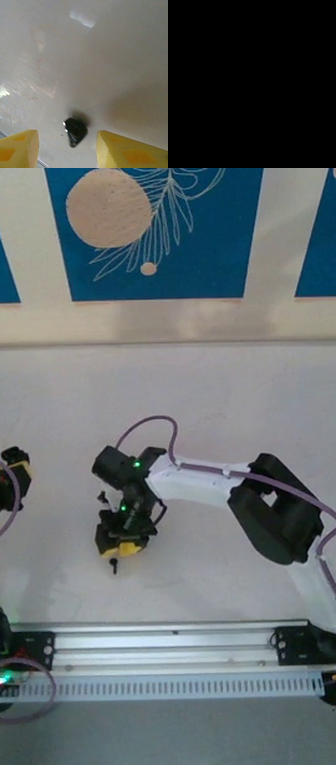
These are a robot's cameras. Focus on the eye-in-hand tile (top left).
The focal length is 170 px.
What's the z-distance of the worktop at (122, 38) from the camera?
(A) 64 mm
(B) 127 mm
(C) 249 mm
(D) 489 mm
(A) 64 mm
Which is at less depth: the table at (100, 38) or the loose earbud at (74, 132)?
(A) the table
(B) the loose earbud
(A) the table
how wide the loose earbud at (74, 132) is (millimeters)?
13 mm
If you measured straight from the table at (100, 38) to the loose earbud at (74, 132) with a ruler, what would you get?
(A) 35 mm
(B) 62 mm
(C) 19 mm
(B) 62 mm
